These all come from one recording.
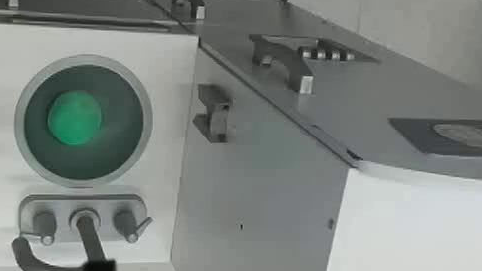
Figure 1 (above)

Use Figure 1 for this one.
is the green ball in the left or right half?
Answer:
Left.
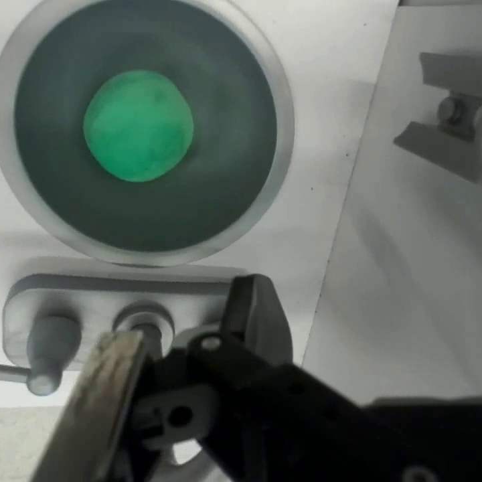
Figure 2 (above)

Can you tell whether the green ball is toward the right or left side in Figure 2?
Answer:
Left.
